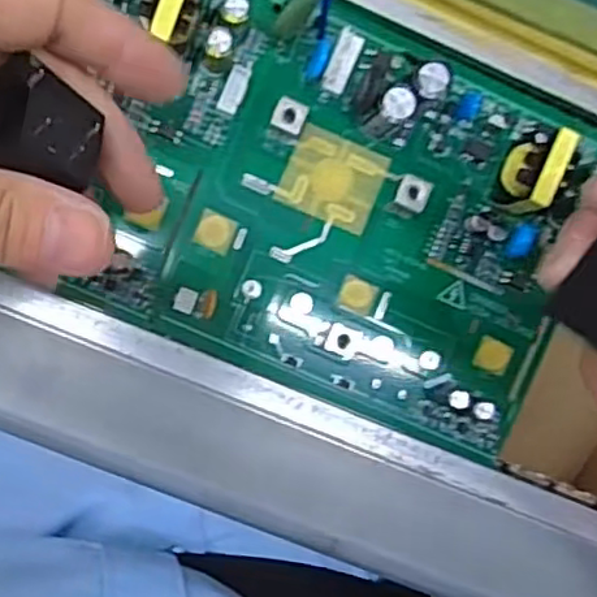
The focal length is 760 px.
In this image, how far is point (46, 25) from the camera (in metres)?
0.17

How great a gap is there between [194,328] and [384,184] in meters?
0.08

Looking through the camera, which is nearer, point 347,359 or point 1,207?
point 1,207

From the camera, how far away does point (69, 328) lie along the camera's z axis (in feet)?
0.78

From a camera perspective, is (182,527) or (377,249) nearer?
(377,249)

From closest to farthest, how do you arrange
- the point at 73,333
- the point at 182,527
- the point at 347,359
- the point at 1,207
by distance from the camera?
the point at 1,207 < the point at 73,333 < the point at 347,359 < the point at 182,527

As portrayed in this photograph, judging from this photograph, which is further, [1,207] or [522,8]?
[522,8]

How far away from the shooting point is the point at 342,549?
252 mm

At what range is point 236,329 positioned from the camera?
0.26 meters

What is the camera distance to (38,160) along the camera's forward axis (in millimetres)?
172

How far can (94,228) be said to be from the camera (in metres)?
0.17

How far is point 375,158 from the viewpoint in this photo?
10.46 inches

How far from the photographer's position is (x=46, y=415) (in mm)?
234

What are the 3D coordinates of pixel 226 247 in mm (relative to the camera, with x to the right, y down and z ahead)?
(-25, -17, 256)

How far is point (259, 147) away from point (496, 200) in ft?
0.27

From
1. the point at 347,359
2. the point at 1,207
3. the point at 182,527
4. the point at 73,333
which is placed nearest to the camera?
the point at 1,207

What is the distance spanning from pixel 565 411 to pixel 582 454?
2.2 centimetres

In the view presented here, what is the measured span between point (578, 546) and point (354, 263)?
0.408 ft

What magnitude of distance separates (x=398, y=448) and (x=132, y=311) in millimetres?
102

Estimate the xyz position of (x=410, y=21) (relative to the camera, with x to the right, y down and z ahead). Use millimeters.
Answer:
(36, -91, 264)

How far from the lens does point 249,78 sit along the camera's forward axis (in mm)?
254

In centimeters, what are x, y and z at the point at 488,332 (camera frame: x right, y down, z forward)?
(6.5, 1.2, 27.5)

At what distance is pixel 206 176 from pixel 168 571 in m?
0.13
